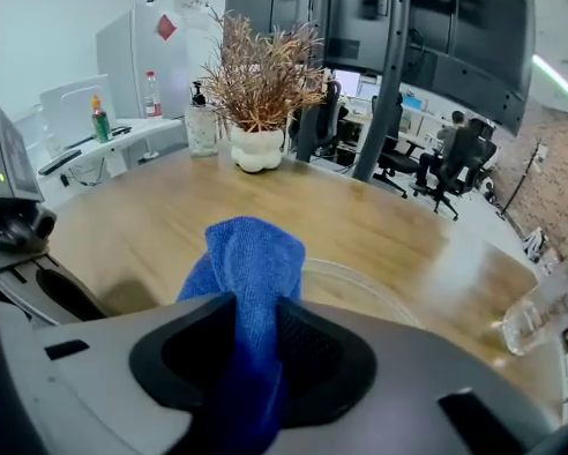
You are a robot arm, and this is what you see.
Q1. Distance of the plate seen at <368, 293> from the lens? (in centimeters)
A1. 16.7 cm

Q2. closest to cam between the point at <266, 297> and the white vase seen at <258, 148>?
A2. The point at <266, 297>

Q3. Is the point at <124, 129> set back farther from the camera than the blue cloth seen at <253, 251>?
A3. Yes

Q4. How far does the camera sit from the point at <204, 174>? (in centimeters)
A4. 30.7 cm

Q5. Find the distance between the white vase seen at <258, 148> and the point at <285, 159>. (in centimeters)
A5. 11.8 cm

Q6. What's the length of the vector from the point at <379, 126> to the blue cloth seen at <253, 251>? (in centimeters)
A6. 48.8 cm

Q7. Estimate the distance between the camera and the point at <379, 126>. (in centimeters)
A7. 39.8 cm

